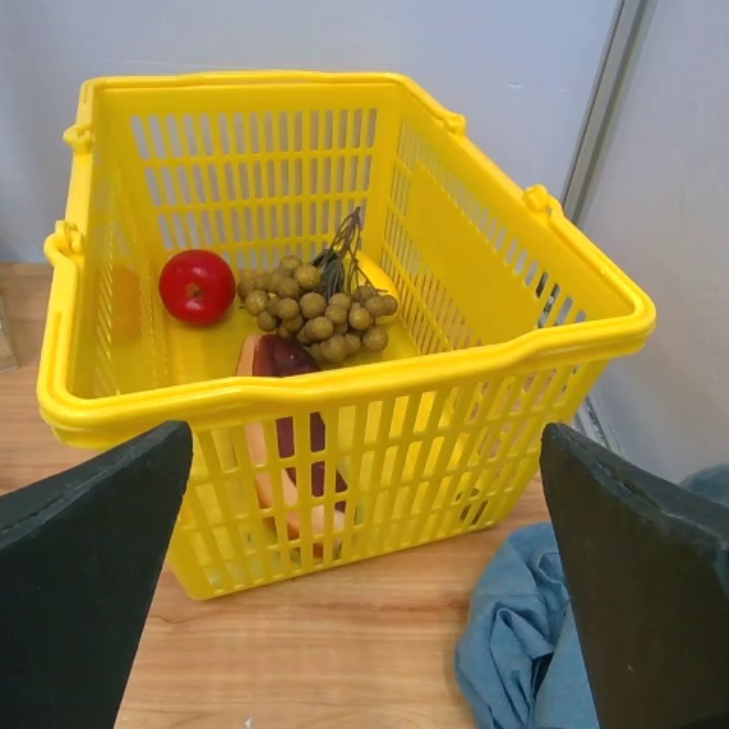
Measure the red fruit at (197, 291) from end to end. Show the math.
Physical span ≈ 7.8 cm
Edges: (197, 249), (197, 324)
Span in the image = 324 - 249 = 75 px
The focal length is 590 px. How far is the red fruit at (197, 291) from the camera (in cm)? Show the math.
Depth = focal length × physical span / span in the image = 590 × 7.8 / 75 = 61.4 cm
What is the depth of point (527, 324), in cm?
43.7
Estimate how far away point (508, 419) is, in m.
0.355
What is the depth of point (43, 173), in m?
0.680
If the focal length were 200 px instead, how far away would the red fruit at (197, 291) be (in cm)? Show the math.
Depth = focal length × physical span / span in the image = 200 × 7.8 / 75 = 20.8 cm
